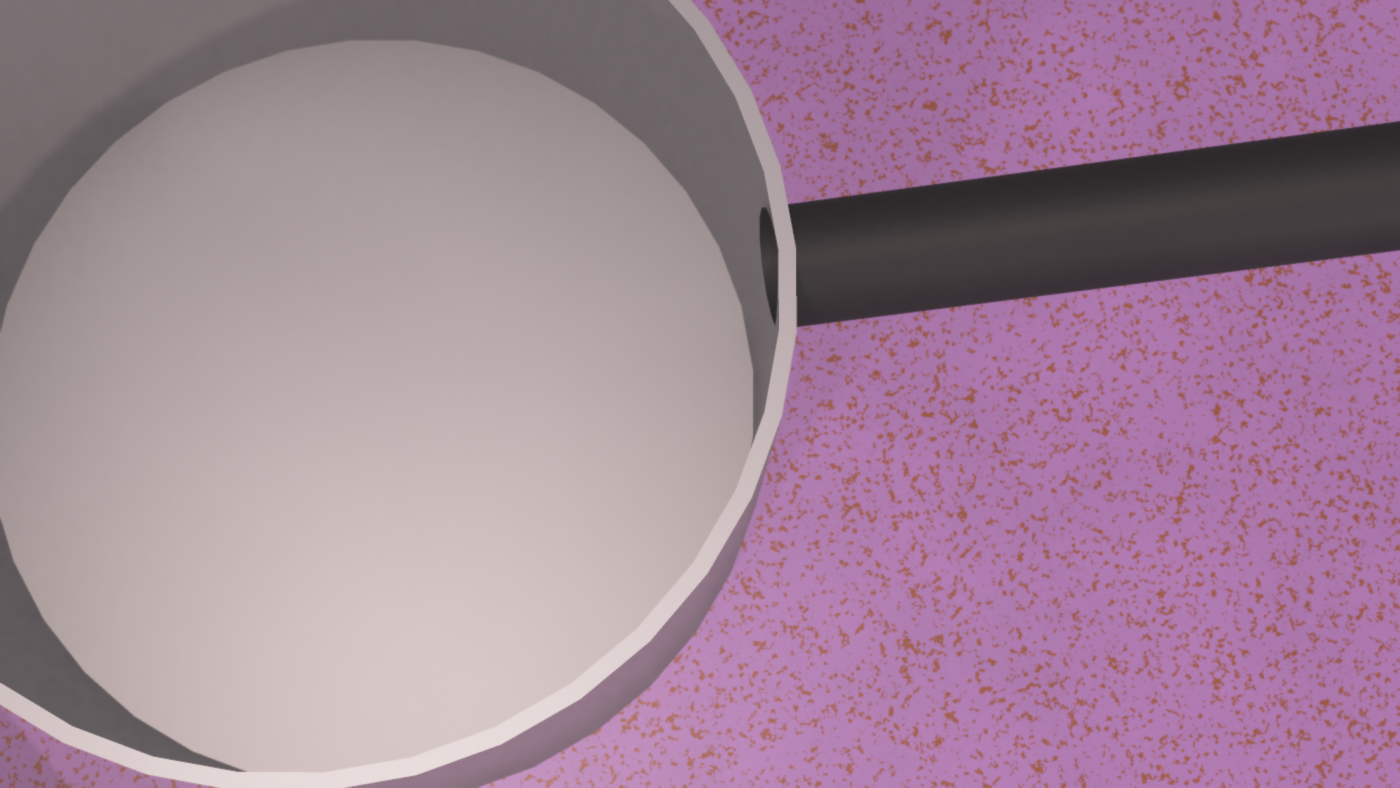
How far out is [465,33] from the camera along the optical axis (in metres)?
0.512

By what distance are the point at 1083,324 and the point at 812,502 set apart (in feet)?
0.226

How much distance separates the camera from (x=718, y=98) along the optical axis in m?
0.436

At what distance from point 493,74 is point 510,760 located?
0.506 feet

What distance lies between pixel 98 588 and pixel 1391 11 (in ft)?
0.985

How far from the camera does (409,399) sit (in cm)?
50.5

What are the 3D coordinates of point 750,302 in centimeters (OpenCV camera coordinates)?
(1.0, -1.8, 48.6)

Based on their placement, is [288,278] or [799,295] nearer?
[799,295]

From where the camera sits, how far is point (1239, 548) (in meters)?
0.502

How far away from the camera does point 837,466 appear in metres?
0.506

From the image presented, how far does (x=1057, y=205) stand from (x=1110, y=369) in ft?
0.349

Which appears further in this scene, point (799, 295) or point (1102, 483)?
point (1102, 483)

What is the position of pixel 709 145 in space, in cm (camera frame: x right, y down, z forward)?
(0.2, -4.8, 46.6)

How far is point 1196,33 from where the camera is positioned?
52.6 cm

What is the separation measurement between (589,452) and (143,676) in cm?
10.1

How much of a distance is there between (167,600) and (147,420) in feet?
0.124

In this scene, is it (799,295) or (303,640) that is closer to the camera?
(799,295)

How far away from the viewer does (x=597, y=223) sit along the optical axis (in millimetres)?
513

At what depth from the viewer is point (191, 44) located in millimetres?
501

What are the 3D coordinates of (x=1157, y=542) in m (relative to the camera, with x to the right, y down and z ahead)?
(0.094, 0.031, 0.502)

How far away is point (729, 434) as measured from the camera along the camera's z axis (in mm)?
503
